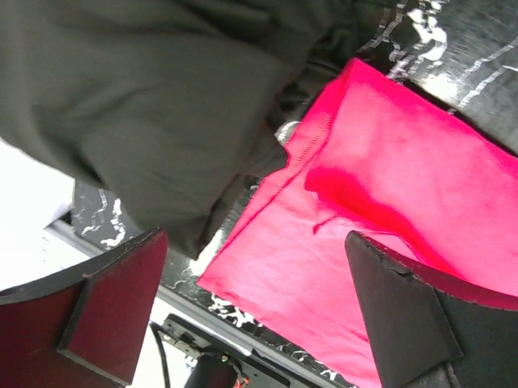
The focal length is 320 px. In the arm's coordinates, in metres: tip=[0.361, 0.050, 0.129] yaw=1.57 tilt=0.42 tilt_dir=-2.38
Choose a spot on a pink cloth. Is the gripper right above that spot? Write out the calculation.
Pink cloth: at (384, 166)
Where the gripper would land: (302, 145)
Offset right in the picture ≈ 0.059 m
Offset up in the picture ≈ 0.003 m
Picture right, in the arm's axes = (cos(yaw), sin(yaw)) = (cos(1.57), sin(1.57)) = (0.001, 1.000)
Picture up, in the arm's axes = (-sin(yaw), cos(yaw)) = (-1.000, 0.001)
Move = offset right × picture right + offset up × picture up = 0.059 × (0.001, 1.000) + 0.003 × (-1.000, 0.001) = (-0.003, 0.059) m
New position = tip + move = (0.361, 0.050) + (-0.003, 0.059) = (0.358, 0.109) m
Length of the move = √((-0.003)² + 0.059²) = 0.059 m
Lined up (within 0.02 m)? 0.059 ≥ 0.02, so no
